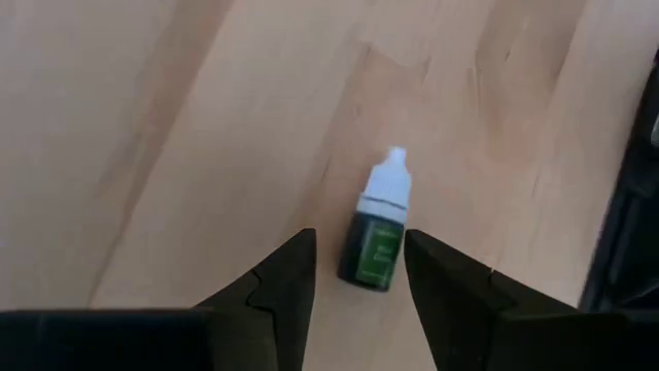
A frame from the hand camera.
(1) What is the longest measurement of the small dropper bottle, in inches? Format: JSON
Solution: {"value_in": 2.1}
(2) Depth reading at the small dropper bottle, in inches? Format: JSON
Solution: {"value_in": 4.4}
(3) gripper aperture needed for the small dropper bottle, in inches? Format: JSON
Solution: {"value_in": 0.7}
